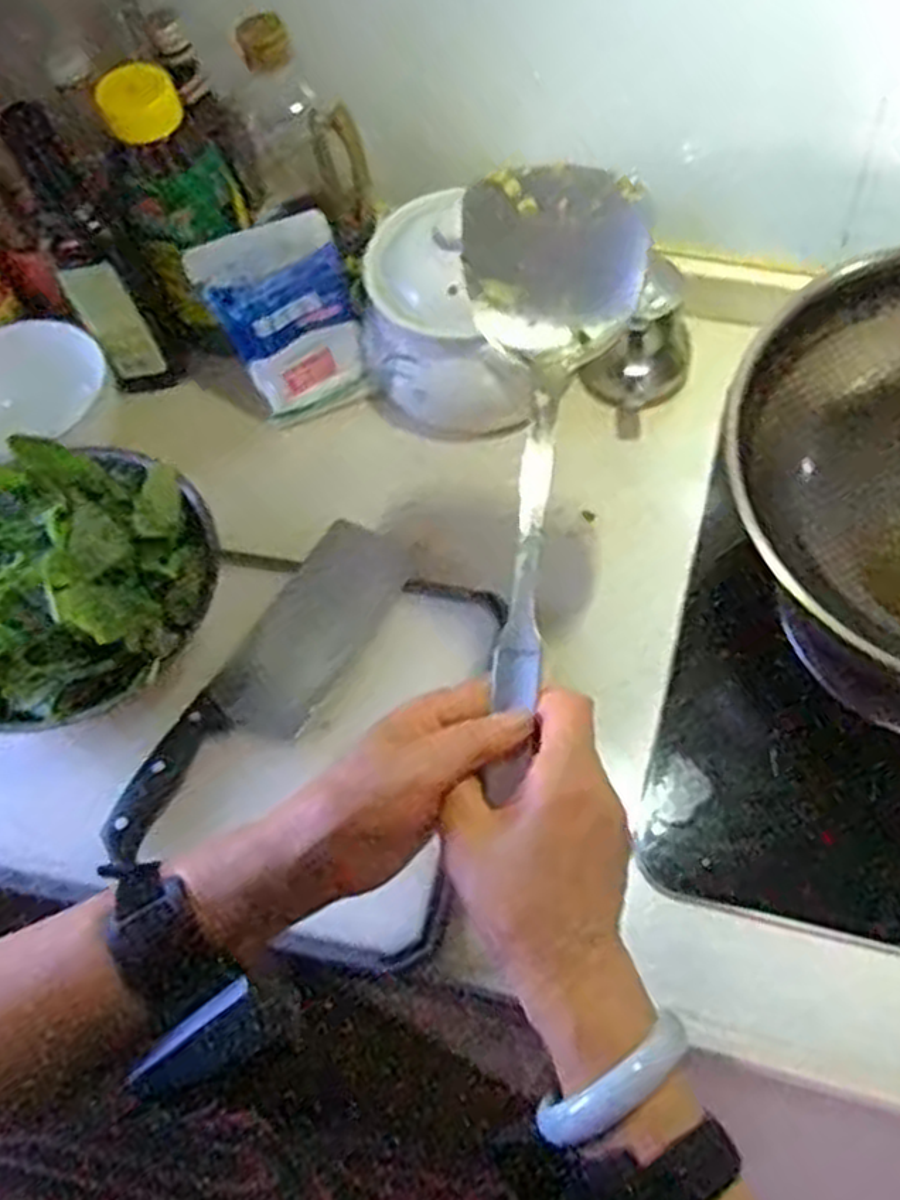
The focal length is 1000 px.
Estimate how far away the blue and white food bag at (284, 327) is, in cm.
76.3
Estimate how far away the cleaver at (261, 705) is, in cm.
68.3
